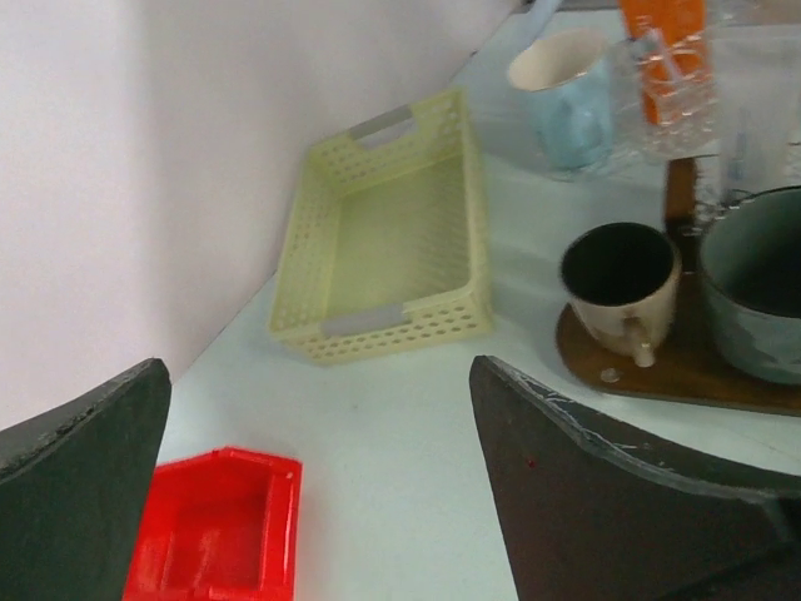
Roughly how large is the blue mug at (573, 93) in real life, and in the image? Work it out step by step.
True span ≈ 12.7 cm
Opposite edges: (547, 37), (605, 158)
Span in pixels = √((605 − 547)² + (158 − 37)²) = 134 px
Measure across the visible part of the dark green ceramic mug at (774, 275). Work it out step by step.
True span ≈ 11.4 cm
Opposite edges: (774, 189), (774, 381)
Span in pixels = 381 − 189 = 192 px
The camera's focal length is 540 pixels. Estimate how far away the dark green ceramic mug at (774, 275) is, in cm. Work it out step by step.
Depth = focal length × true span / span in pixels = 540 × 11.4 / 192 = 32.1 cm
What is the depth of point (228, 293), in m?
0.705
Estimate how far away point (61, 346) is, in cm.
61.1
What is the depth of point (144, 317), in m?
0.654
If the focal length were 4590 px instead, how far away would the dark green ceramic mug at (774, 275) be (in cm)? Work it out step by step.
Depth = focal length × true span / span in pixels = 4590 × 11.4 / 192 = 272.5 cm
